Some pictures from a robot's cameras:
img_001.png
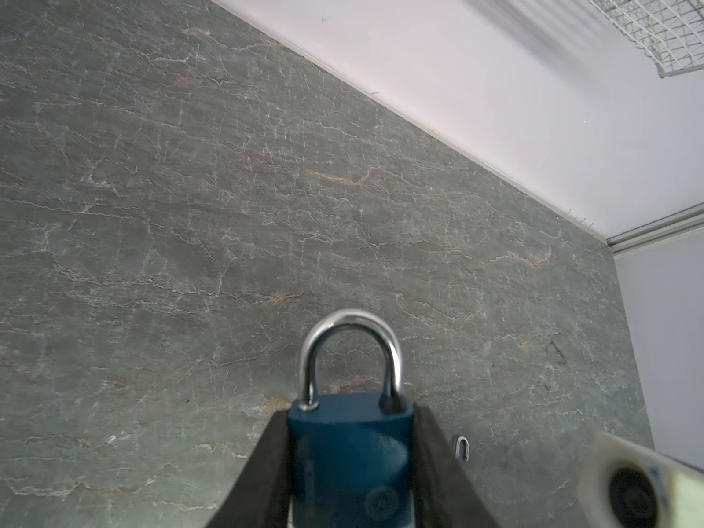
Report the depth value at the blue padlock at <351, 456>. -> 0.077 meters
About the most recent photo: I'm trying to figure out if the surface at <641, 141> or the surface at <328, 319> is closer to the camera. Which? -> The surface at <328, 319>
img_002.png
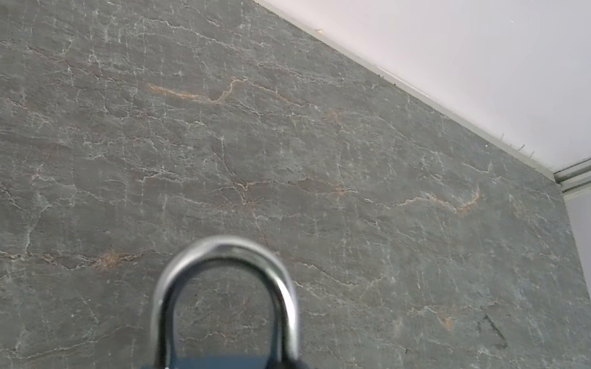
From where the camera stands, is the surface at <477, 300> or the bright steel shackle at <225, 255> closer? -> The bright steel shackle at <225, 255>
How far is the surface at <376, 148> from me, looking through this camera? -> 0.571 meters
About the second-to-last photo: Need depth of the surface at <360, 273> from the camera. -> 0.383 meters
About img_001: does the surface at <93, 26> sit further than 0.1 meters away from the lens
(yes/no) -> Yes
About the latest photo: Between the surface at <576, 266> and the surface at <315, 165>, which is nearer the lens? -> The surface at <315, 165>
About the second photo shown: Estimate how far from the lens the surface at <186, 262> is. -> 0.086 meters
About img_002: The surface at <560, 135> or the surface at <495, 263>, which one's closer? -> The surface at <495, 263>
